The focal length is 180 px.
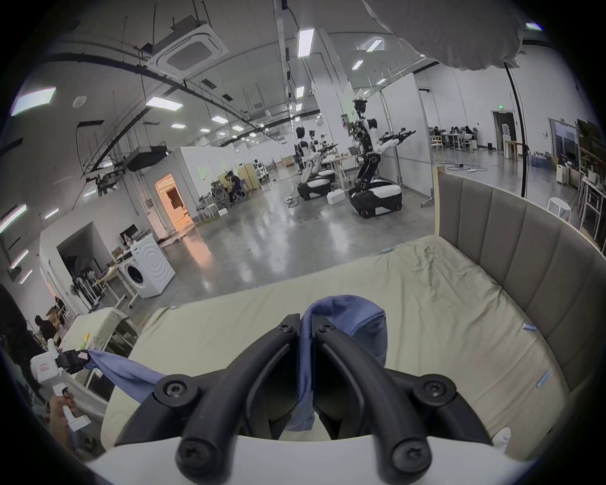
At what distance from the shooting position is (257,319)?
0.724 meters

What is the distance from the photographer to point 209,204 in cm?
602.5

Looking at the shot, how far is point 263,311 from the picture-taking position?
2.500 feet

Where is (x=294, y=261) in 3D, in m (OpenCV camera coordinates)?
(-0.096, 0.205, 1.936)

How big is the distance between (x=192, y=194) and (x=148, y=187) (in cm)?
229.8

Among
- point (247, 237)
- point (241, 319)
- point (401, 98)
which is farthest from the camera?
point (247, 237)

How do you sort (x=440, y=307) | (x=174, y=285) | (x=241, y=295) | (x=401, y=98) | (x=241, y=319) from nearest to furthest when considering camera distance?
1. (x=440, y=307)
2. (x=241, y=319)
3. (x=241, y=295)
4. (x=401, y=98)
5. (x=174, y=285)

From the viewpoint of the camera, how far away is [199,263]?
271.5 centimetres

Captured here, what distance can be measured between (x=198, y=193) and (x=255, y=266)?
563.2cm

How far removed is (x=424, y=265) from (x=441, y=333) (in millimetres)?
346

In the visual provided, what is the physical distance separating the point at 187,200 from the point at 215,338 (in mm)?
7139

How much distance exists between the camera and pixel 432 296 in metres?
0.532

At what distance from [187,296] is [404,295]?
7.699 feet

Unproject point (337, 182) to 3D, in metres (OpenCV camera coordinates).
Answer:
(0.815, -1.417, 4.025)

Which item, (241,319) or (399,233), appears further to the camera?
(399,233)

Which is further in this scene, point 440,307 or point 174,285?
point 174,285

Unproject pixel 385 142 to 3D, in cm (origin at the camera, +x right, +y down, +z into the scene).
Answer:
(101.6, -124.2, 184.6)

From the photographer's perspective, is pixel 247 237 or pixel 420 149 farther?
pixel 247 237

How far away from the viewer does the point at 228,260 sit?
8.214 ft

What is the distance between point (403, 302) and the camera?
57.2 centimetres

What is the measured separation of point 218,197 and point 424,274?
660.3cm

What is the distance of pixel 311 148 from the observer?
136.85 inches

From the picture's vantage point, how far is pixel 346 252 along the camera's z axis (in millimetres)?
1777
